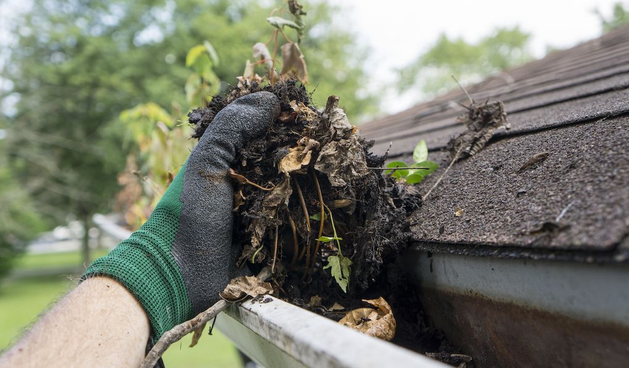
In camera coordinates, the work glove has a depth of 39 centimeters.
